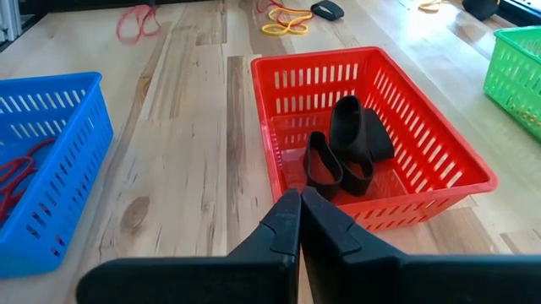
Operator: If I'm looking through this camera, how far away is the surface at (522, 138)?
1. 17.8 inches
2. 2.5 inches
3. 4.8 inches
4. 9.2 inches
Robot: 4. 9.2 inches
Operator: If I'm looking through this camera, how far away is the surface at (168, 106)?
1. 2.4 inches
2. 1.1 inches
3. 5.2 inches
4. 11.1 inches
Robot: 4. 11.1 inches
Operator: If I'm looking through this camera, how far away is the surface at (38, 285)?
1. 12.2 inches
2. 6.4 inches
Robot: 2. 6.4 inches
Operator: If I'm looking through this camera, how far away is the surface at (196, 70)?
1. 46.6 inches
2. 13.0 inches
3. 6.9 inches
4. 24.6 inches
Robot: 2. 13.0 inches
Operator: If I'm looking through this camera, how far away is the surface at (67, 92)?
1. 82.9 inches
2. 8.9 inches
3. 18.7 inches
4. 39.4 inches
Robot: 2. 8.9 inches
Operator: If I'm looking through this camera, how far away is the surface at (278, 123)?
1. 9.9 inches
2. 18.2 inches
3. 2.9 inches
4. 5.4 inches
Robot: 1. 9.9 inches
